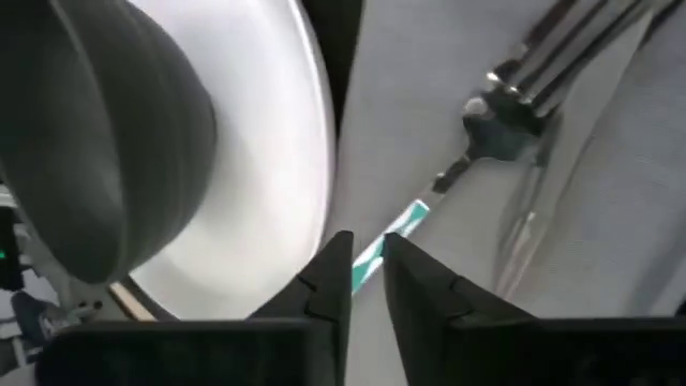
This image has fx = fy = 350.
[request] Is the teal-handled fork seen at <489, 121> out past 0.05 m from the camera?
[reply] Yes.
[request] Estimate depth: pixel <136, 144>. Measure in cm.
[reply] 12.8
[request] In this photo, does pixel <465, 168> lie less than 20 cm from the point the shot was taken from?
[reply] Yes.
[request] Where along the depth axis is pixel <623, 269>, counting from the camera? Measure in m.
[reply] 0.105
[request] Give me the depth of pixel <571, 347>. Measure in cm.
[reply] 3.5
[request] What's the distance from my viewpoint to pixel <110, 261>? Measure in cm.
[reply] 18.8
